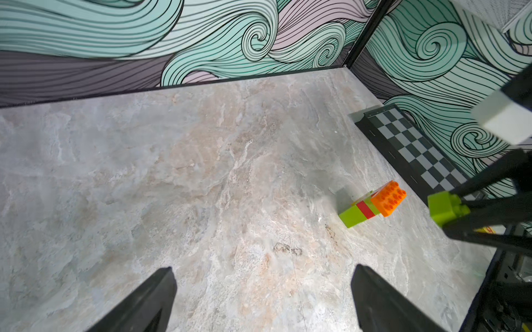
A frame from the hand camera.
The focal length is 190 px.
| hand lateral shift for the small lime green lego brick at (447, 209) | Right by 20.0 cm |
| forward reach from fingertips to the small lime green lego brick at (447, 209) | 9.8 cm |
